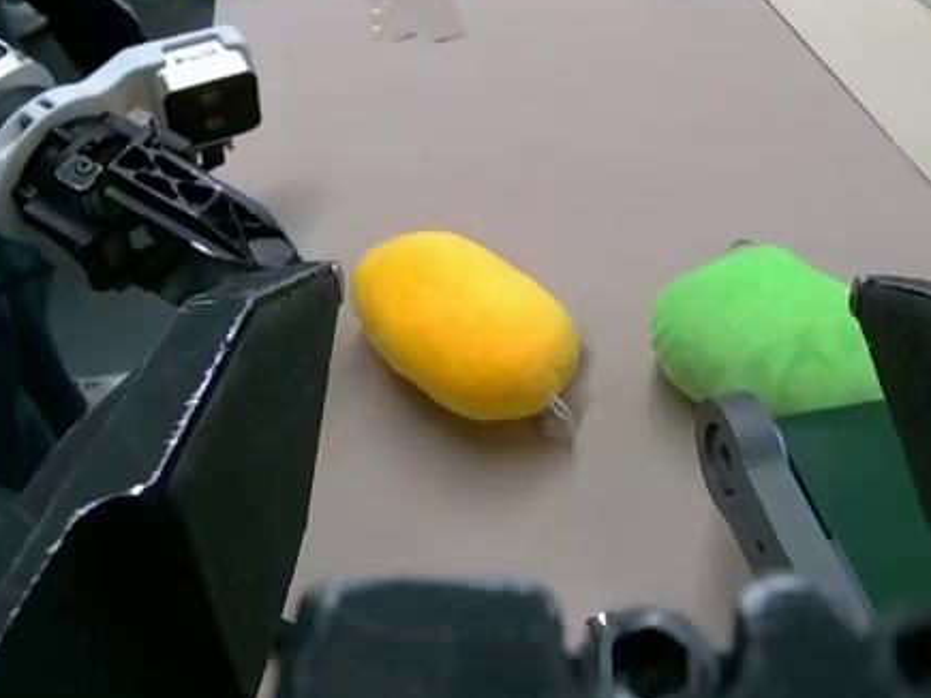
I'm curious how wide the yellow plush toy is. Give it in cm. Digits only.
Answer:
5.8
How long would the yellow plush toy be if I held it up to a ruler (cm)? Digits only.
Answer:
9.1
Guess how far the yellow plush toy is from the lens. Give it in cm. Digits only.
Answer:
30.1
